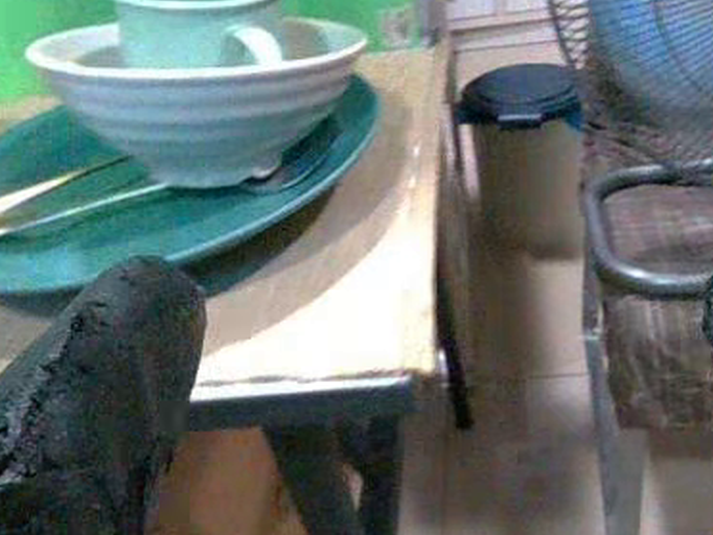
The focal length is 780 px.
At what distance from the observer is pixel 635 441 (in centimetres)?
73.1

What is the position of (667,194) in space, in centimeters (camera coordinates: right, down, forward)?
(32.3, -7.5, 77.8)

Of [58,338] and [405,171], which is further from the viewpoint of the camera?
[405,171]

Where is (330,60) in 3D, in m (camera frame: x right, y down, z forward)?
(-0.010, -0.086, 0.320)

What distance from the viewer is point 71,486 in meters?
0.067

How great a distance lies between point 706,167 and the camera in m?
0.747

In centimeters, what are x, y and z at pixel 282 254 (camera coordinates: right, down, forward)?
(-3.0, -0.5, 32.1)

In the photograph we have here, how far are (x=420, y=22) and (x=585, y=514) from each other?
0.640 meters

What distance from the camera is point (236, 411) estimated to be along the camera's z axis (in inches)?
10.02

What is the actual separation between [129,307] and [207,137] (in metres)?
0.245

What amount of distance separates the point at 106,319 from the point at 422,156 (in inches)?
12.02

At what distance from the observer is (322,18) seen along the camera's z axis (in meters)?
0.517

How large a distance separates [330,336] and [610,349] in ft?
1.624

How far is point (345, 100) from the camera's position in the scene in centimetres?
37.8

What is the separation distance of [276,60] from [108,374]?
26.0 cm

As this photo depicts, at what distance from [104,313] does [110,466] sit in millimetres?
16

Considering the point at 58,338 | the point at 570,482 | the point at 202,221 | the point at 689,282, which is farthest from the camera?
the point at 570,482

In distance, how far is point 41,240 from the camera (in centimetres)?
36.3

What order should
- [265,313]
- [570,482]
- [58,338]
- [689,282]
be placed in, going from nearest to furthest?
[58,338] → [265,313] → [689,282] → [570,482]

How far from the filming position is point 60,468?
0.066 meters

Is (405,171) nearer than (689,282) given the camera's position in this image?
Yes

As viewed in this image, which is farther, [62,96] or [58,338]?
[62,96]

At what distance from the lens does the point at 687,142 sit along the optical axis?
71.8 cm
